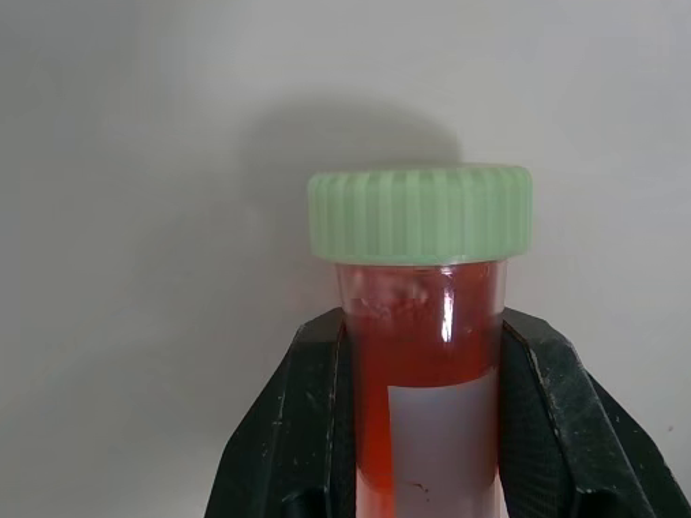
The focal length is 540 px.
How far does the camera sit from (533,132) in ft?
0.328

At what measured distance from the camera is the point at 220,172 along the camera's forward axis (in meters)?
0.101

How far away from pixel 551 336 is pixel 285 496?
45 millimetres

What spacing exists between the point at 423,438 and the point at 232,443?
0.030 metres

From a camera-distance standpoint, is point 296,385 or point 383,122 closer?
point 296,385

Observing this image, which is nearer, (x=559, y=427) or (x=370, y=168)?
(x=559, y=427)

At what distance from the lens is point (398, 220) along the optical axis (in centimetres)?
7.3

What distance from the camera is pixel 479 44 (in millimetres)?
98

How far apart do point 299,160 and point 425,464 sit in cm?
5.7

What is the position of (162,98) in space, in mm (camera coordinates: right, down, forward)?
(-33, -29, 99)

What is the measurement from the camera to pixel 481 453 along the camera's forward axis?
82 mm

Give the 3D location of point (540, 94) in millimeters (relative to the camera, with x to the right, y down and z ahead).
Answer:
(36, -30, 99)

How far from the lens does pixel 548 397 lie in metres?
0.067

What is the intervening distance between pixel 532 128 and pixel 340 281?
0.155 feet

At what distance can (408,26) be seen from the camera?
9.7 cm

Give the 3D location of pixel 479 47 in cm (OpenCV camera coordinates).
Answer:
(2.4, -3.8, 9.8)

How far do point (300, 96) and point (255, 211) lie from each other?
0.074 feet

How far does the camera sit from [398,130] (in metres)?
0.100

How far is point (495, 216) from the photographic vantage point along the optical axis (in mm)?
74

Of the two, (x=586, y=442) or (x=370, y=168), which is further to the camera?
(x=370, y=168)

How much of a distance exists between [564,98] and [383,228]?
0.051m
